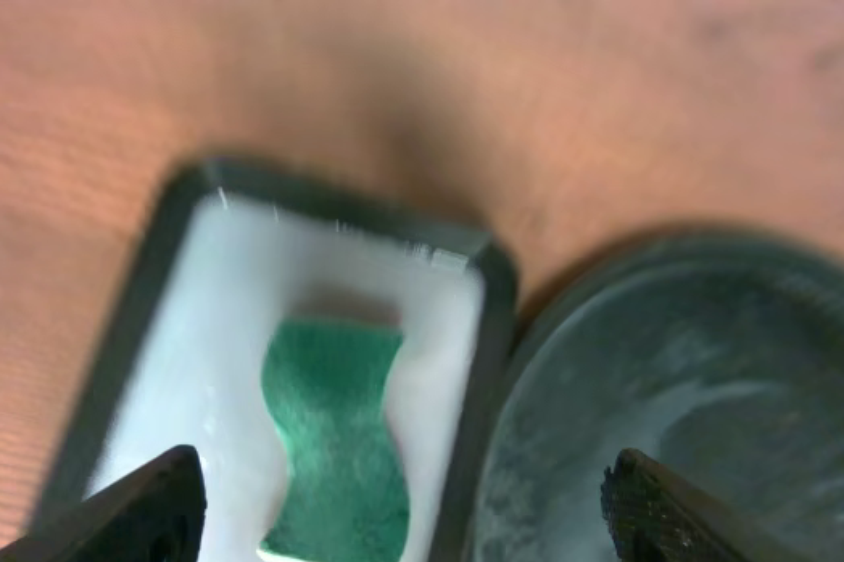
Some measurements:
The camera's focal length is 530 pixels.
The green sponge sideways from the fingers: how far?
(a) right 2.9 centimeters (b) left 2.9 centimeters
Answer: b
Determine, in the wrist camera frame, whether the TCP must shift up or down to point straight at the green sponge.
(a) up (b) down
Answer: b
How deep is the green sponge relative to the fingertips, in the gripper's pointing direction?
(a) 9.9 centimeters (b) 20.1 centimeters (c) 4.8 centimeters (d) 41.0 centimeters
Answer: a
